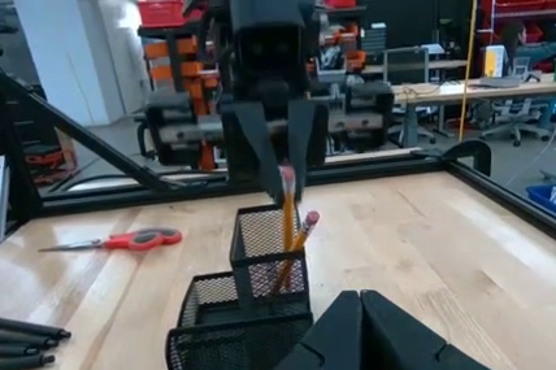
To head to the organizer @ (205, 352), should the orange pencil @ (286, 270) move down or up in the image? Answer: Down.
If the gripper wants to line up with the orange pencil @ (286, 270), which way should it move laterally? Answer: Left.
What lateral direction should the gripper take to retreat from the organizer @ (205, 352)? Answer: Right.
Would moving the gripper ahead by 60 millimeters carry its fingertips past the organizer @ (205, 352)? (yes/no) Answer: No.
